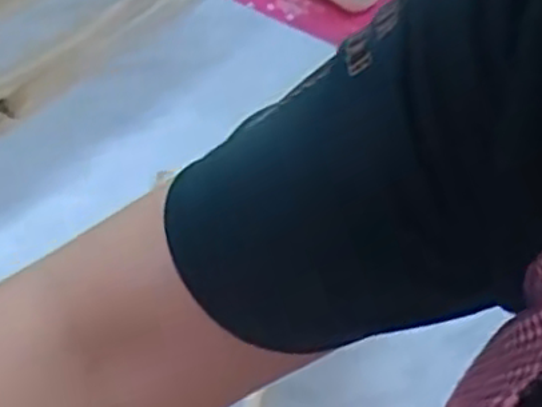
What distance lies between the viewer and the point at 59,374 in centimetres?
27.3

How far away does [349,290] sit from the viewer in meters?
0.263

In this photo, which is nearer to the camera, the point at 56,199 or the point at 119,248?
the point at 119,248

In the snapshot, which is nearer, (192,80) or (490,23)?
(490,23)

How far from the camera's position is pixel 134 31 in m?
0.729

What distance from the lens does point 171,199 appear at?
0.897 ft

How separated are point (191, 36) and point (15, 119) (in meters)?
0.198

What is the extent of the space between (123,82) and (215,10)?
15.4 cm

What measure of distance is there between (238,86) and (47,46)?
0.169 metres

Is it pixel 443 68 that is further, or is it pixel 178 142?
pixel 178 142

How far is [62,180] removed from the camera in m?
0.601

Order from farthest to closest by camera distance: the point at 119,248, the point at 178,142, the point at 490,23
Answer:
the point at 178,142 → the point at 119,248 → the point at 490,23

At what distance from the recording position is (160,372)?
27.6cm

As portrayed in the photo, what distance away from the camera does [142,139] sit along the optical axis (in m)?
0.646

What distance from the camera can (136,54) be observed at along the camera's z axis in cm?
71.1

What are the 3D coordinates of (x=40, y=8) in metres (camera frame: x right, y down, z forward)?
(-0.213, -0.181, 0.749)

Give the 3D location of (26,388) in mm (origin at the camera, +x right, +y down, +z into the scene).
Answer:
(-82, 62, 273)

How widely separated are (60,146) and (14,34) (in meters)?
0.176

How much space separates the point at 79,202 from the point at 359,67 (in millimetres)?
392

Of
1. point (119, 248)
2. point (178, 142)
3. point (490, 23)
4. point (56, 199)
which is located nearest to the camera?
point (490, 23)

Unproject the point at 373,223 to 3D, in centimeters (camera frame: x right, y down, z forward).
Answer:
(2.9, 0.6, 24.7)

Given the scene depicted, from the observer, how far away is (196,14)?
77.5cm

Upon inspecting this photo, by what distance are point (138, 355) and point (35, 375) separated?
0.118 ft
